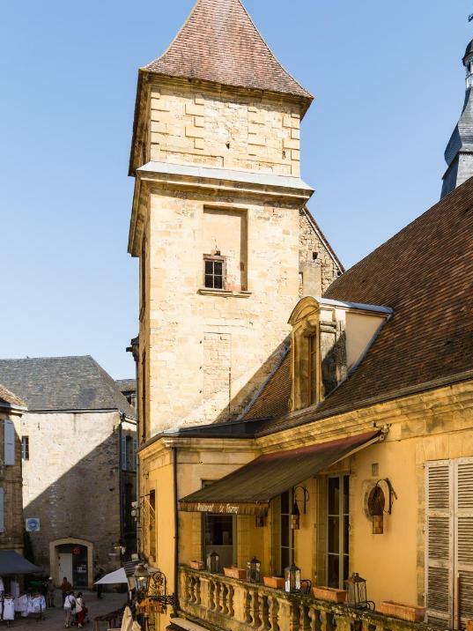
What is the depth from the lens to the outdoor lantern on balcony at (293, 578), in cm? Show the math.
Edges: (292, 563), (292, 592)
Real size across the view ≈ 37.0 cm
Size in pixels = 592 − 563 = 29 px
Focal length ≈ 720 px
Distance = focal length × real size / size in pixels = 720 × 37.0 / 29 = 918.6 cm
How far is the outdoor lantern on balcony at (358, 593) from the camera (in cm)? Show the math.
Edges: (354, 572), (362, 609)
Real size across the view ≈ 41.2 cm
Size in pixels = √((362 − 354)² + (609 − 572)²) = 38 px
Distance = focal length × real size / size in pixels = 720 × 41.2 / 38 = 780.6 cm
